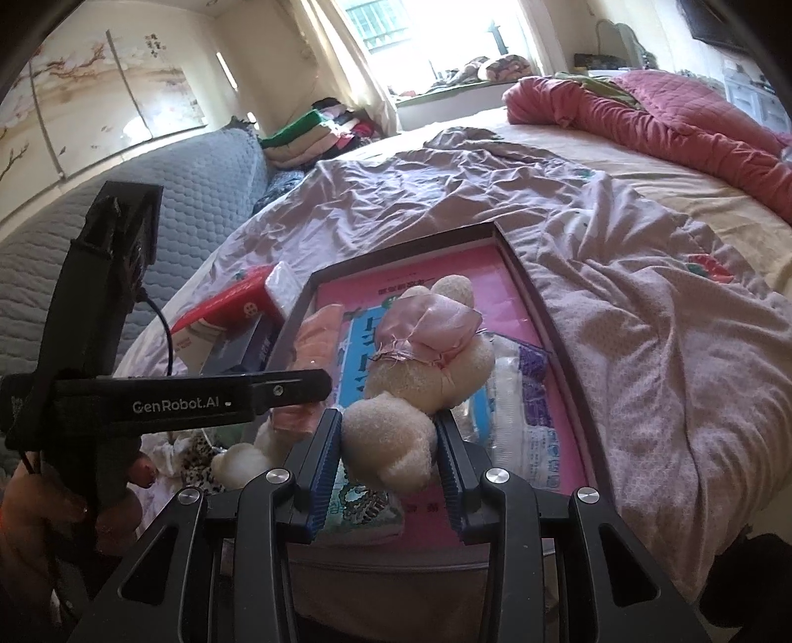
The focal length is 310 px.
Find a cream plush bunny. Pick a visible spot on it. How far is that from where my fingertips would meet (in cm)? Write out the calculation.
Where the fingertips would meet: pixel (393, 422), depth ≈ 12.9 cm
Cream plush bunny: pixel (430, 362), depth ≈ 12.1 cm
Ahead = object depth − fingertip depth = 12.1 − 12.9 = -0.8 cm
Right of the fingertips ≈ 1.5 cm
Down from the fingertips ≈ -2.7 cm
Straight-line distance = √(ahead² + right² + down²) = √((-0.8)² + 1.5² + (-2.7)²) = 3.2 cm
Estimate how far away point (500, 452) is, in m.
0.130
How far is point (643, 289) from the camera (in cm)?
17.3
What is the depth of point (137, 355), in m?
0.525
